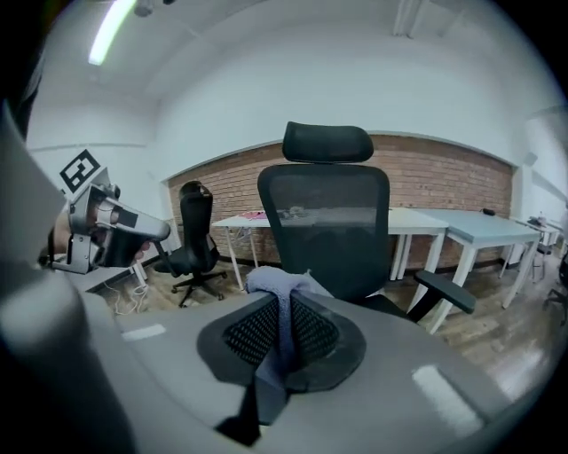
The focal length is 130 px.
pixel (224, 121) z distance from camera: 1.150 metres
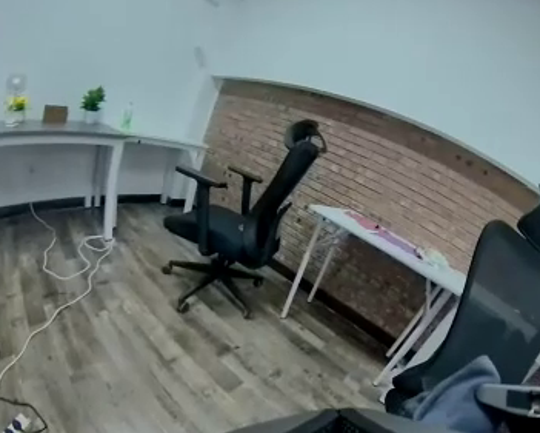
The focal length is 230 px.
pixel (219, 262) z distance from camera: 1.413 metres
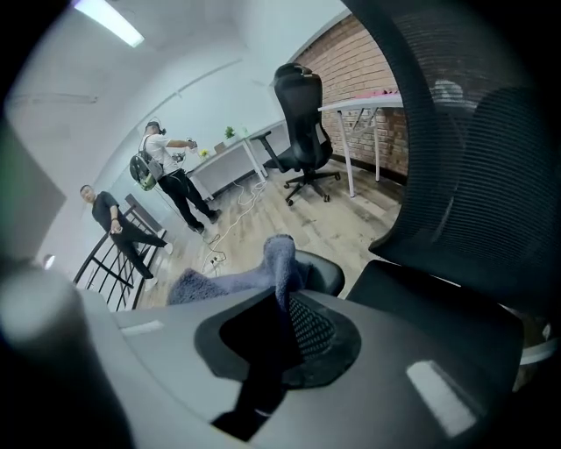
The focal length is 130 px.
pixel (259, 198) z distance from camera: 1.716 metres
